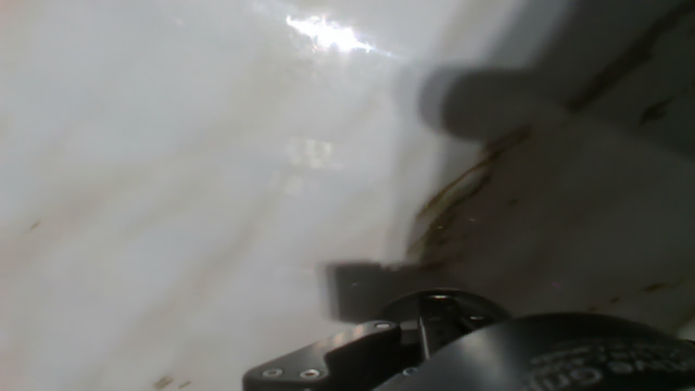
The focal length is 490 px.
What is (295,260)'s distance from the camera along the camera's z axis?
221 millimetres

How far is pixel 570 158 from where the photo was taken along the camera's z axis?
204mm

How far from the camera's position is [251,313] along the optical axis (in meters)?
0.229

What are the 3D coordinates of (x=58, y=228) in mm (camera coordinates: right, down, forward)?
(-134, 14, 222)

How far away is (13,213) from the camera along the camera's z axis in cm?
22.1

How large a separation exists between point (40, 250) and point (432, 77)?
0.628ft

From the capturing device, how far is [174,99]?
0.675ft

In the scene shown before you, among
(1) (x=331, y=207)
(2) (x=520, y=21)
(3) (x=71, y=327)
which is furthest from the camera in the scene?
(3) (x=71, y=327)

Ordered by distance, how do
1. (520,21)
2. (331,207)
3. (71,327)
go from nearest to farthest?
(520,21), (331,207), (71,327)

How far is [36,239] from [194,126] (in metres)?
0.093

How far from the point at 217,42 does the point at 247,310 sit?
119mm

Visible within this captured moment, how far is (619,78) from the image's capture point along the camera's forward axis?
196 millimetres

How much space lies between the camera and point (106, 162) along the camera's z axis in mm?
214

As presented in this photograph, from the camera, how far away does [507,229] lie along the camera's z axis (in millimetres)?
213

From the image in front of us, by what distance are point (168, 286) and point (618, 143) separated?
205mm

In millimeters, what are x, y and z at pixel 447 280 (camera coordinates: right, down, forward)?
(42, 37, 220)

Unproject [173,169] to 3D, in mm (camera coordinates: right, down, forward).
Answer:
(-79, -12, 213)

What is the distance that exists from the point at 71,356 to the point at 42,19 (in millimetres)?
155

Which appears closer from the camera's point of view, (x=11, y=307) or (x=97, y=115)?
(x=97, y=115)

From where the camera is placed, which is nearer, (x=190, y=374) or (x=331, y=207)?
(x=331, y=207)

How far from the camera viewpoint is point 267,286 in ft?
0.738

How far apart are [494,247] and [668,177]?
0.248 feet

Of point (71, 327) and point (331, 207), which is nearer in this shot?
point (331, 207)
